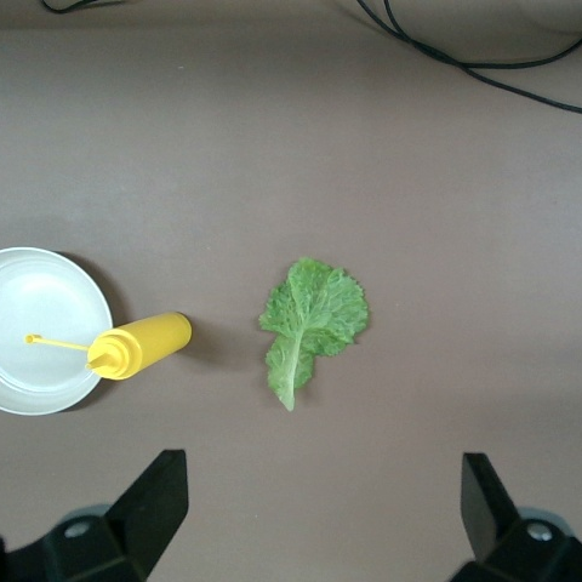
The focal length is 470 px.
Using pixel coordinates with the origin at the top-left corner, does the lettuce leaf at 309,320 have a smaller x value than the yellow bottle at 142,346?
no
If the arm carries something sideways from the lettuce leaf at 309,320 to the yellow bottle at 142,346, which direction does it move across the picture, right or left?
left
